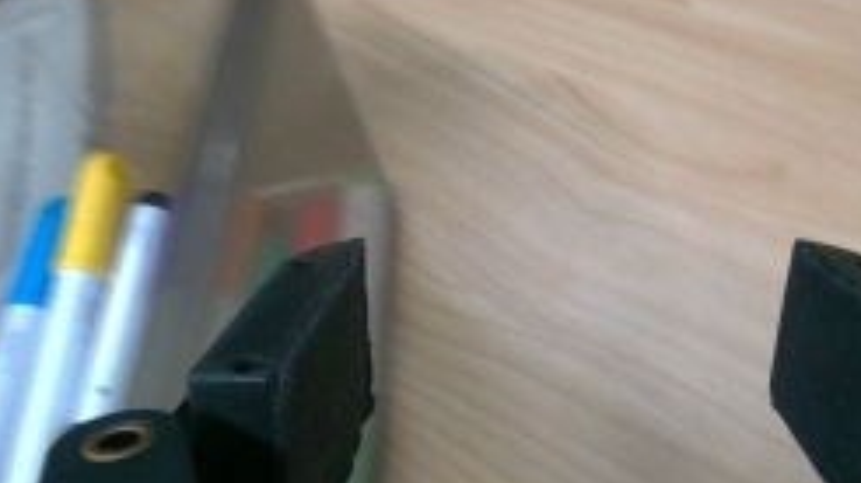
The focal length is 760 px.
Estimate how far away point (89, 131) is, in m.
0.346
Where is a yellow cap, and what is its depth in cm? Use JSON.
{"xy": [106, 180], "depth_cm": 26.7}
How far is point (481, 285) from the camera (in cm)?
26.0
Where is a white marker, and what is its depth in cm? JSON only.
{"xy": [120, 323], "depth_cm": 25.1}
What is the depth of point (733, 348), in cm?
22.9
